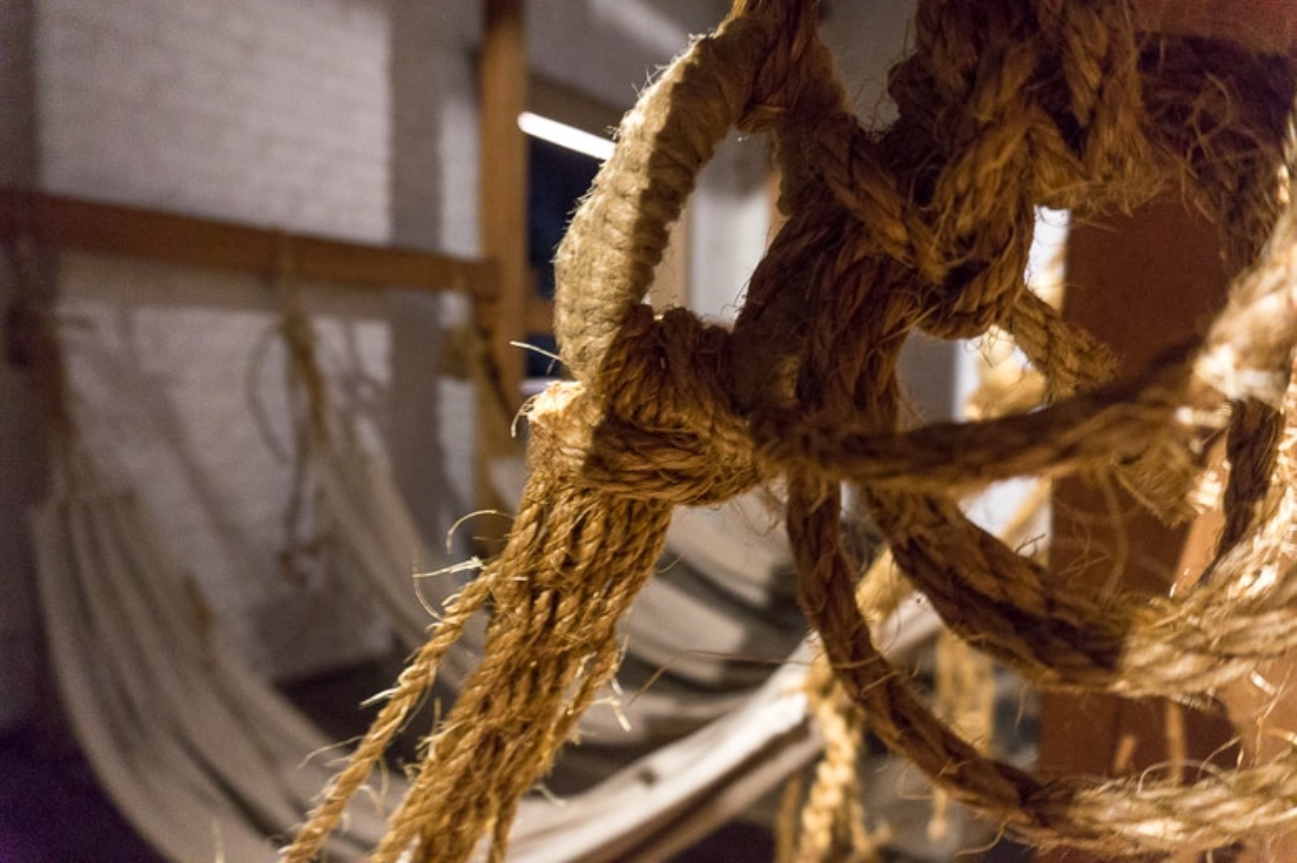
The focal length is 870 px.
What's the 3D distance the rope knot at (649, 418) to the surface at (862, 459) in centimeters? Tell me briefly.

roughly 8.1 cm

What's the 3D distance the surface at (782, 316) to the surface at (948, 542) in centimeters? Tell me briefly.

roughly 8.6 cm

Looking at this photo, what's the depth of the rope knot at (649, 418) in centimeters? Tell me briefly.

28.5 cm, roughly.

Depth-wise, which is further back, the surface at (617, 374) or the surface at (862, 459)? Tell me briefly.

Looks like the surface at (617, 374).

Looking at this photo, what's the depth of the surface at (948, 542) in centimeters? Answer in a sentence.

I'd estimate 24.7 cm.

For this image, determine the depth of the surface at (782, 316). Report lengths in centimeters. Tell me briefly.

Close to 27.9 cm.

